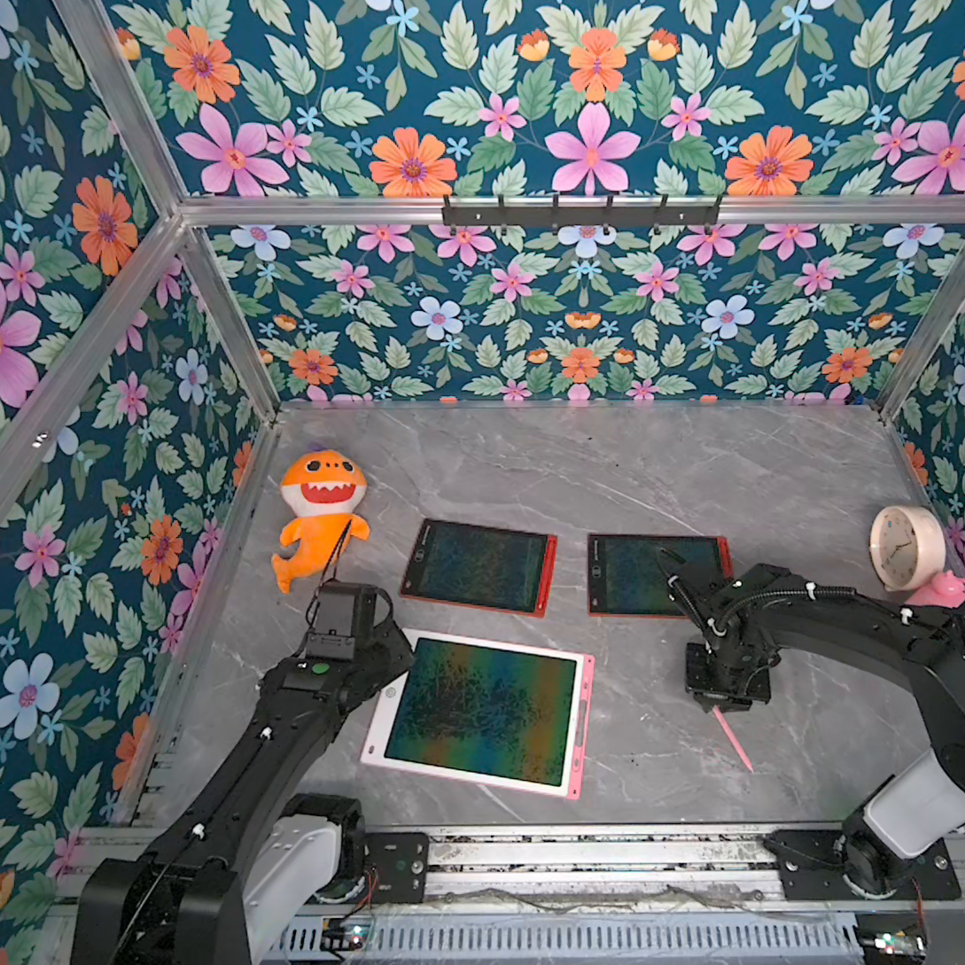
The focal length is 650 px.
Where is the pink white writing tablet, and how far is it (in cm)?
(513, 714), 86.6 cm
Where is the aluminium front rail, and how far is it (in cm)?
(469, 866), 76.7 cm
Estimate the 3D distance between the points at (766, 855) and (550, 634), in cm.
37.5
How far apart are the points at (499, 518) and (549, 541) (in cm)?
9.7
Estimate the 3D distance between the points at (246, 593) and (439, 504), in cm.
32.1
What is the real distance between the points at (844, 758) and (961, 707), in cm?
44.7
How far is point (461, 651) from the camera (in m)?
0.927
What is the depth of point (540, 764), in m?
0.828
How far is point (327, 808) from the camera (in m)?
0.664
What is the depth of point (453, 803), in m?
0.805
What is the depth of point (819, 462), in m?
1.148
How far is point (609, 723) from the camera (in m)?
0.865
